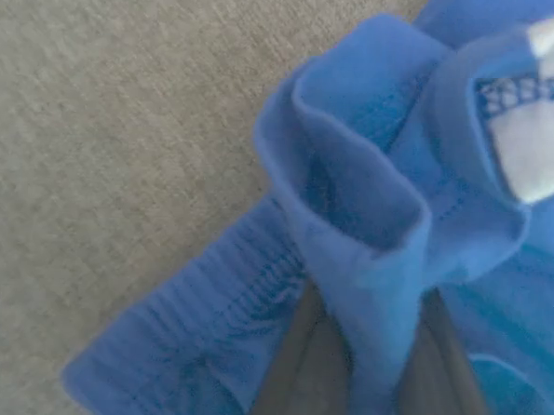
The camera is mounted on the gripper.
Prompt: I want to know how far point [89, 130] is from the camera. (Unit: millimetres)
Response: 108 mm, roughly.

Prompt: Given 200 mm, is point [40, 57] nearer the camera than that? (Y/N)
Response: Y.

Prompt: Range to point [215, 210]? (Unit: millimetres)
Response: Estimated at 112 mm.

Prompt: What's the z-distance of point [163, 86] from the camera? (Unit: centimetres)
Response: Point [163, 86] sits about 10.8 cm away.

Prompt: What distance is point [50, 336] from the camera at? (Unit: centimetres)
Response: 11.2 cm or so.

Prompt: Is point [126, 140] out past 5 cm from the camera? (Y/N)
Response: Y.

